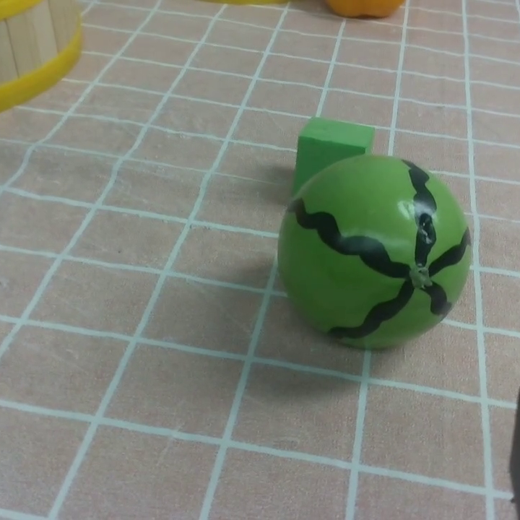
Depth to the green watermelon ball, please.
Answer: approximately 23.2 centimeters
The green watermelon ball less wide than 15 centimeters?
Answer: yes
